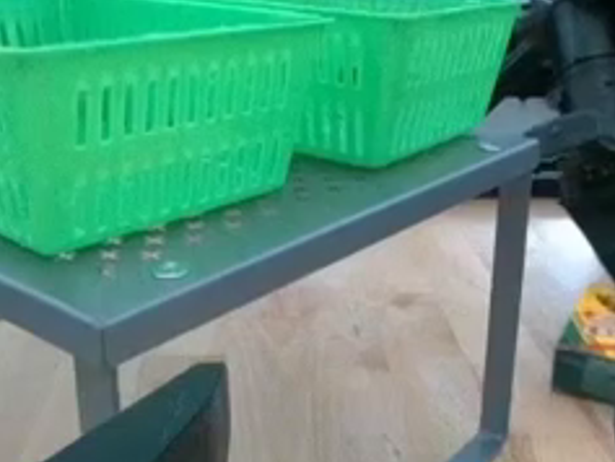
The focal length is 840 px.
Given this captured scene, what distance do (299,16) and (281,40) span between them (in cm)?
1.9

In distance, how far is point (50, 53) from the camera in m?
0.21

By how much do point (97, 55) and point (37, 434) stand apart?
10.49 inches

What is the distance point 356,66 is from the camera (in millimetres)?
293

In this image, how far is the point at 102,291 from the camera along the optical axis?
0.21m

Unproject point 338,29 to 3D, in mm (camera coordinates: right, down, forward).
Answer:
(11, -69, 291)

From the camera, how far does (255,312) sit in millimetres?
552

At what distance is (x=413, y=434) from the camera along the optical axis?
0.42m

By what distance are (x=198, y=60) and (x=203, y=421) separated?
0.17 m

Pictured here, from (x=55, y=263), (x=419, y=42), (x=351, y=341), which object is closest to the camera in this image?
(x=55, y=263)

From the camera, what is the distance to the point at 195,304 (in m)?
0.22

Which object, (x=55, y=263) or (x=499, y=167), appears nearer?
(x=55, y=263)

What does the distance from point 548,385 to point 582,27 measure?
0.745 feet

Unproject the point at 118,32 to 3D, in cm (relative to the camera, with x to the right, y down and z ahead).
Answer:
(-7.4, -7.8, 33.4)

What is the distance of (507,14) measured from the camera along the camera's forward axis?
1.097 feet

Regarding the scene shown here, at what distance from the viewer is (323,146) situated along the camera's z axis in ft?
1.03

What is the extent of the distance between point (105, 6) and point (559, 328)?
0.34m

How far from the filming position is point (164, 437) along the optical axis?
0.271ft

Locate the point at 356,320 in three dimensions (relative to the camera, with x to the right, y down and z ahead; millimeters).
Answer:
(32, 58, 539)

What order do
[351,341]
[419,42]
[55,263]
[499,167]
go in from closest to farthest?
1. [55,263]
2. [419,42]
3. [499,167]
4. [351,341]

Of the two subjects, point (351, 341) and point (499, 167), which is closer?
point (499, 167)

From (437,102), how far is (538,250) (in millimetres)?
370
